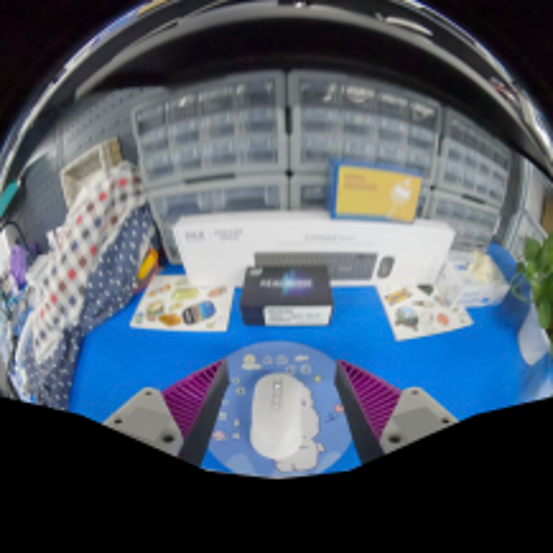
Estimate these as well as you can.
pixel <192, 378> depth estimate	5in.
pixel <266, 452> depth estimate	8in.
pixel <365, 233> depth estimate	13in.
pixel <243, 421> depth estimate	10in.
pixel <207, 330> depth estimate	14in.
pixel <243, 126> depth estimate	12in.
